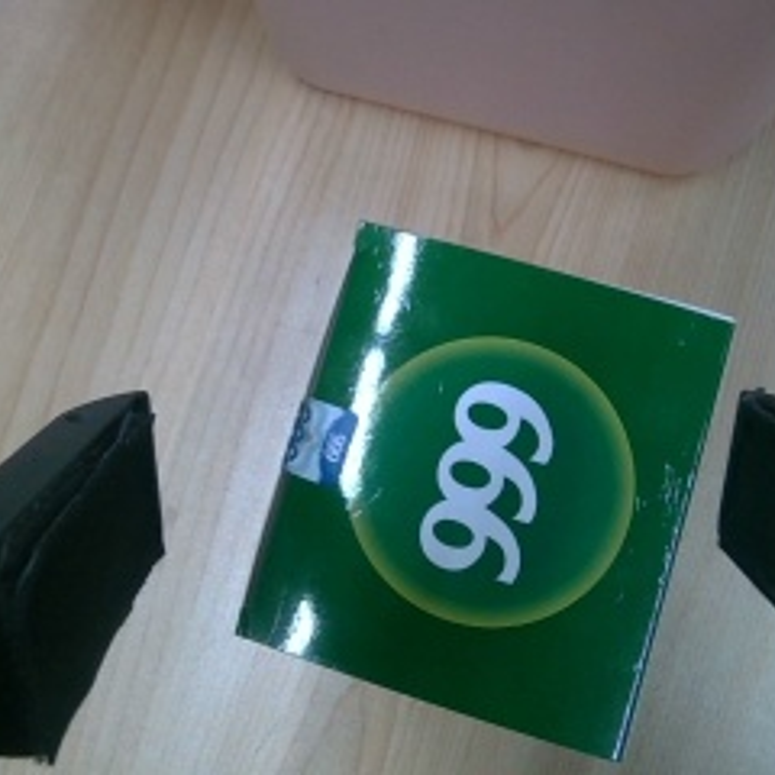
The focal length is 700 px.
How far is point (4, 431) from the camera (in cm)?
22.1
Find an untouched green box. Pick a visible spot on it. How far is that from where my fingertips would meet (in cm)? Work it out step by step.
Where the fingertips would meet: at (424, 434), depth ≈ 11.4 cm
Untouched green box: at (466, 557), depth ≈ 13.0 cm
Ahead = object depth − fingertip depth = 13.0 − 11.4 = 1.6 cm
Right of the fingertips ≈ 0.9 cm
Down from the fingertips ≈ 2.4 cm
Distance = √(ahead² + right² + down²) = √(1.6² + 0.9² + 2.4²) = 3.0 cm
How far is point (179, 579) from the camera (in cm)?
21.0
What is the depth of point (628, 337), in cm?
13.2
